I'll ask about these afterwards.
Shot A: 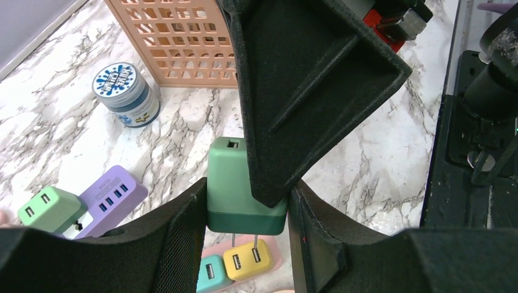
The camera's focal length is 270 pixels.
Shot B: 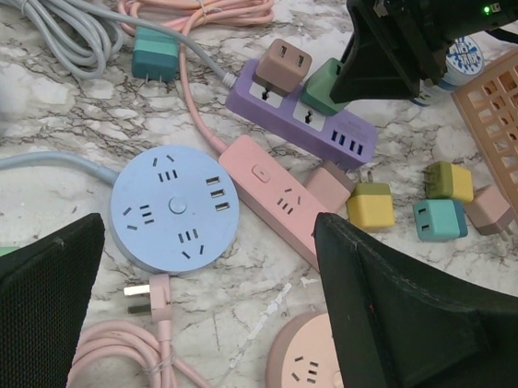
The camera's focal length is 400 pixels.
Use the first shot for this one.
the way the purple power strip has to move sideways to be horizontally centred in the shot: right.
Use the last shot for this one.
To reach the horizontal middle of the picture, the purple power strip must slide left.
